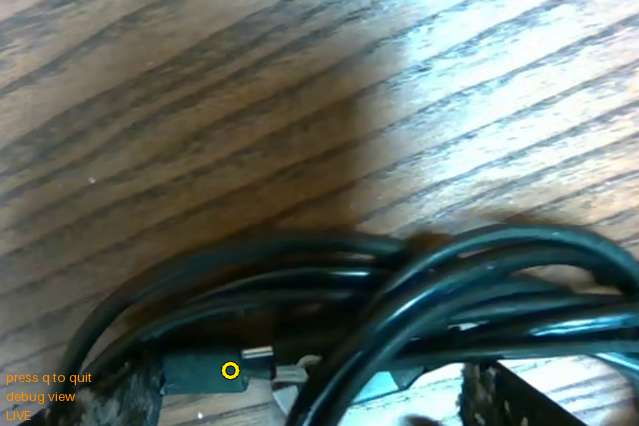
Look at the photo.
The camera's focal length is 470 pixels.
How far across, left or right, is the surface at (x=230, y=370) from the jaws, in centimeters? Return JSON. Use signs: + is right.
{"right_cm": -1.7}
